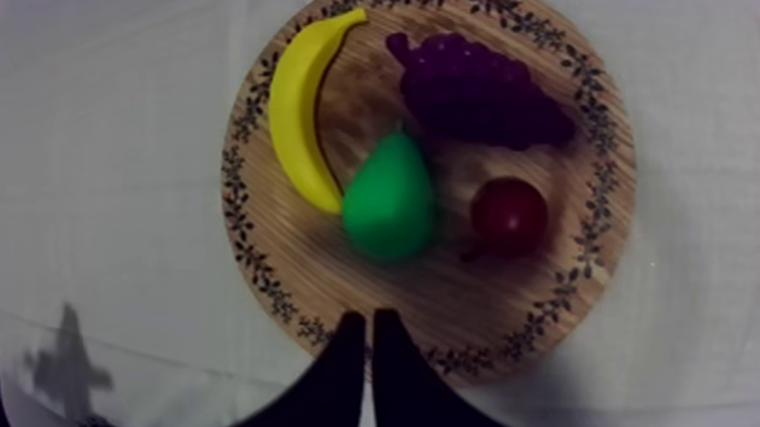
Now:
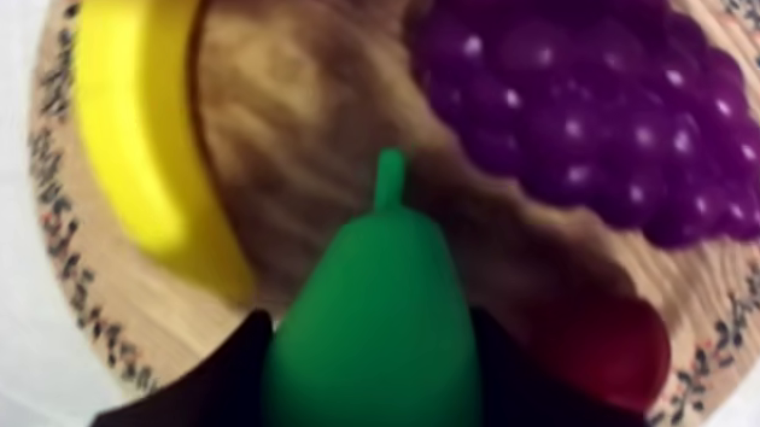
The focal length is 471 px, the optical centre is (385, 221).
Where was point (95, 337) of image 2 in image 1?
[247, 264]
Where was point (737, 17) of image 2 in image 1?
[545, 48]
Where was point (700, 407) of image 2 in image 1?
[600, 261]
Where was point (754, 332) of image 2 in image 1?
[615, 205]
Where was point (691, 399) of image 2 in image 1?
[592, 256]
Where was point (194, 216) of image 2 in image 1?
[318, 167]
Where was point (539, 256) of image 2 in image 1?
[476, 178]
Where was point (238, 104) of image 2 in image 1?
[337, 128]
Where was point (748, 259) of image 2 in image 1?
[591, 162]
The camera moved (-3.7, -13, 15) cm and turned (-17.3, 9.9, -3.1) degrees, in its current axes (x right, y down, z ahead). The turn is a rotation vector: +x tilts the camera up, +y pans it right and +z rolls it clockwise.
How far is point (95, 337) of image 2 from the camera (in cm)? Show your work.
In image 1: (247, 264)
Lens distortion: too large to triangulate
Depth by eye ≈ 17.7 cm
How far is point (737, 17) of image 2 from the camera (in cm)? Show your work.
In image 1: (545, 48)
Lens distortion: too large to triangulate
Depth by eye ≈ 10.1 cm
